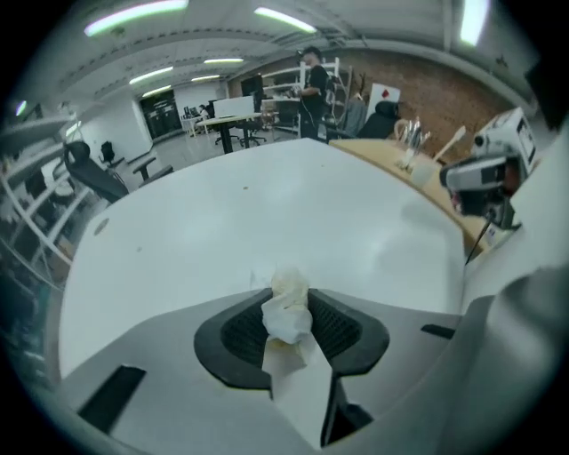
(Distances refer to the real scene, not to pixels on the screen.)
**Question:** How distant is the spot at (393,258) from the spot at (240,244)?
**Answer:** 19.4 centimeters.

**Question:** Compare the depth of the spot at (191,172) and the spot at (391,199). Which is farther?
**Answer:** The spot at (191,172).

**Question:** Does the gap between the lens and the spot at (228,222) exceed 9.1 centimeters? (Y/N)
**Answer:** Y.

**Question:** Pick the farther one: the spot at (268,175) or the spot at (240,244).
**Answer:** The spot at (268,175).

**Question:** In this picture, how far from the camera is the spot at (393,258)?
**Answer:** 14.6 centimeters.

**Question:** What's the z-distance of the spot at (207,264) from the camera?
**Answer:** 13.2 centimeters.

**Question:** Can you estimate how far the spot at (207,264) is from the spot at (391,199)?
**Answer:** 33.2 centimeters.

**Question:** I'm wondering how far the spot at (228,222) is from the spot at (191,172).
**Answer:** 22.4 centimeters.

